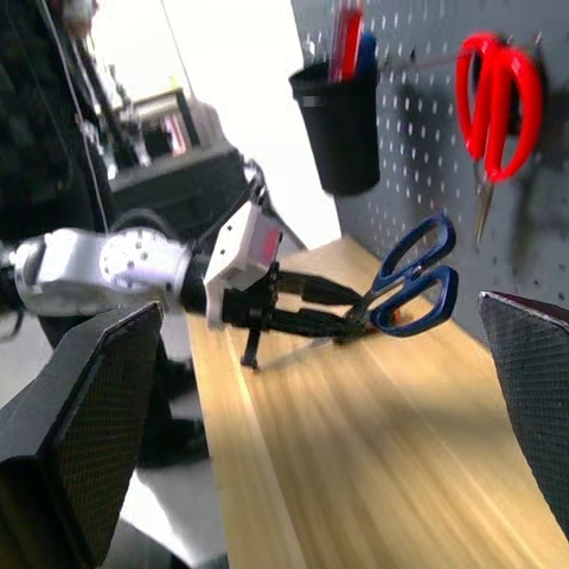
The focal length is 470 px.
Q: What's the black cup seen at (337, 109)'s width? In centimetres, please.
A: 6.1 cm
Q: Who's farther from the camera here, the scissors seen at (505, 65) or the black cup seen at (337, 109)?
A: The black cup
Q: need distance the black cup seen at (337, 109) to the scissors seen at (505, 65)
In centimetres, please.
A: 16.0 cm
